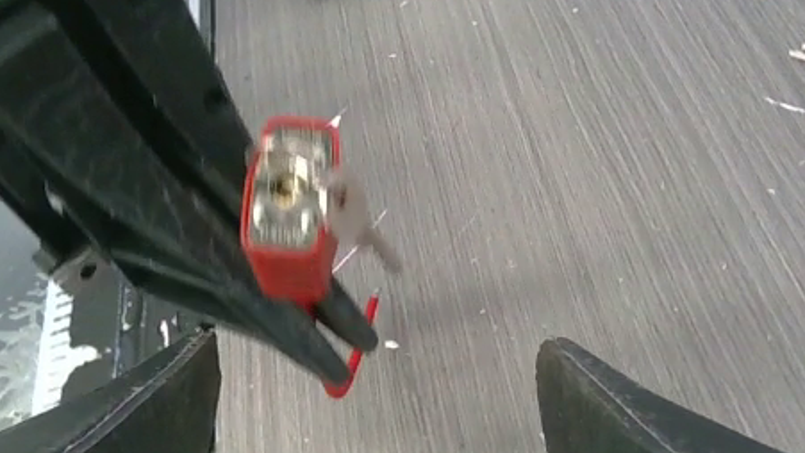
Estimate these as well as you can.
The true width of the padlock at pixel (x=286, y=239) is 0.7 in.
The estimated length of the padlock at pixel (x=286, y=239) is 1.7 in.
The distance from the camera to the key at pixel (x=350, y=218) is 6.5 in.
